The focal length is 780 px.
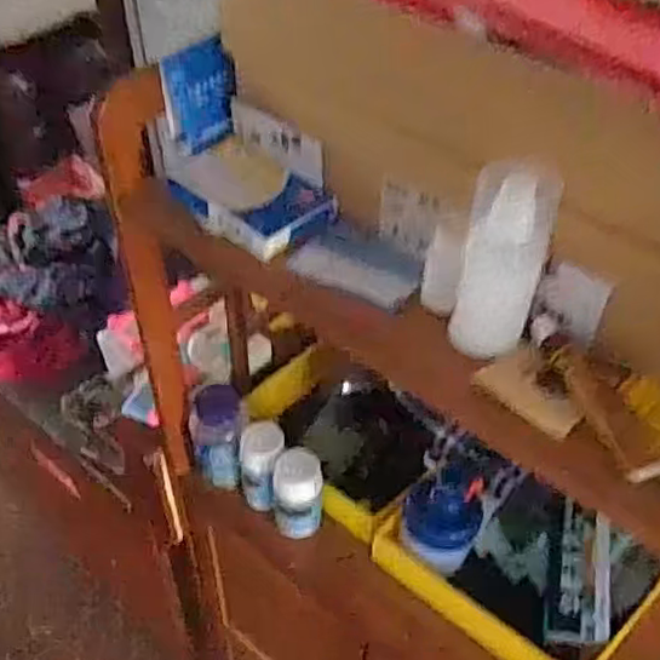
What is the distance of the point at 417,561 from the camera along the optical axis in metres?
0.776

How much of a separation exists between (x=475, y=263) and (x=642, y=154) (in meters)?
0.100

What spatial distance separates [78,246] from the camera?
122.4 centimetres

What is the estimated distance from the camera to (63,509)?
1646 millimetres

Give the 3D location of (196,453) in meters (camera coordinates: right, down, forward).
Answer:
(-0.151, 0.140, 0.857)

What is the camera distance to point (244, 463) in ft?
2.689

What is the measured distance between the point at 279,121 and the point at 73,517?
4.175ft

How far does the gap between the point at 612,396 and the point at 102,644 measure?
1377 millimetres

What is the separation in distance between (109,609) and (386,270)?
128.8 centimetres

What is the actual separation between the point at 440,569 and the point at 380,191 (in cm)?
39.7

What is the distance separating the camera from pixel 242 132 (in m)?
0.647

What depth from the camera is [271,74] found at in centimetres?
59.6

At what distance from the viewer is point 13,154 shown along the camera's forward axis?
215.8 cm

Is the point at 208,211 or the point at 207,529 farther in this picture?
the point at 207,529

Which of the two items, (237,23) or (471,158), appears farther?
(237,23)

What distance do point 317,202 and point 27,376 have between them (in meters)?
0.746

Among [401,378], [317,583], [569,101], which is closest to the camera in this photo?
[569,101]

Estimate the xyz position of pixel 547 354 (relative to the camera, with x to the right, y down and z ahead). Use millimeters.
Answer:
(130, 17, 486)

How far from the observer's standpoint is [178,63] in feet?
2.045

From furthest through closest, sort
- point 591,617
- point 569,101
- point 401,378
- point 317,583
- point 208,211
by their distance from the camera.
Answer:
point 317,583, point 591,617, point 208,211, point 401,378, point 569,101

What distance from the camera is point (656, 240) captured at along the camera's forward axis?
0.460 metres

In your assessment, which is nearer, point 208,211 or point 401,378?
point 401,378

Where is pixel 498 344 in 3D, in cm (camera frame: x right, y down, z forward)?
(10.3, 1.2, 49.7)
